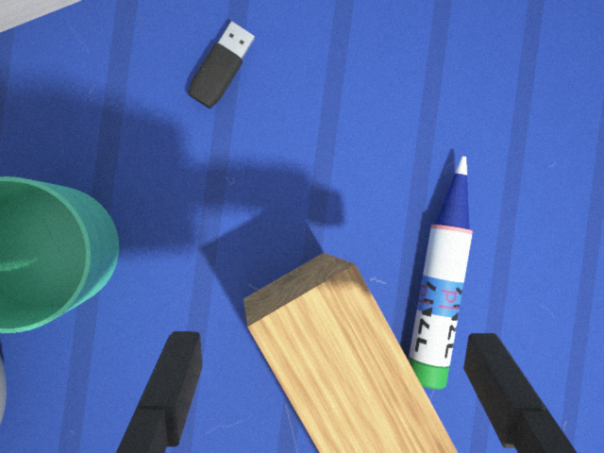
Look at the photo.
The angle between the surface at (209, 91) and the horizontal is 5°.
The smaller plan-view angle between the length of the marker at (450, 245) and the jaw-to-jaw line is 80°.
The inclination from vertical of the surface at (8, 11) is 0°.
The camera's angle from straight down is 8°.
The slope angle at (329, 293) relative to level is 0°.
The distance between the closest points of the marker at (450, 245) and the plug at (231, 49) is 11.1 cm.
